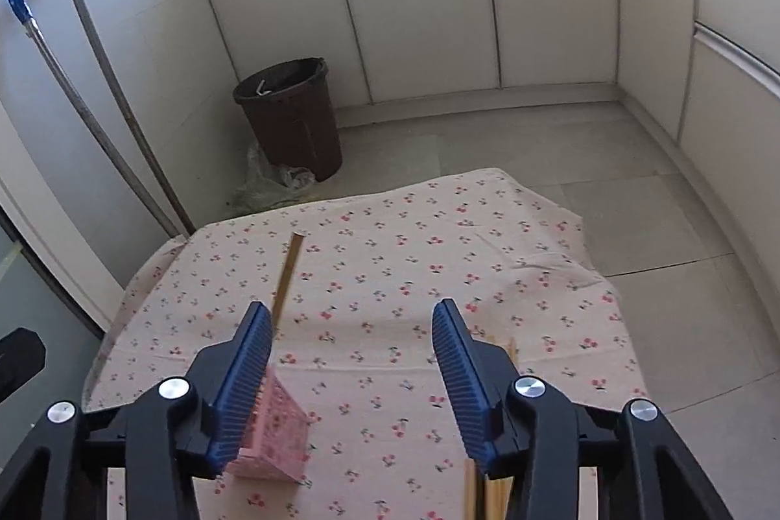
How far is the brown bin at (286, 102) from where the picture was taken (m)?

Estimated at 0.913 m.

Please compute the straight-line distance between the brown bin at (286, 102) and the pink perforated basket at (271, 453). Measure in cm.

approx 80.4 cm

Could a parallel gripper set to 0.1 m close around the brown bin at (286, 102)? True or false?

false

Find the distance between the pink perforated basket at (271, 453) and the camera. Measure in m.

About 0.245 m.

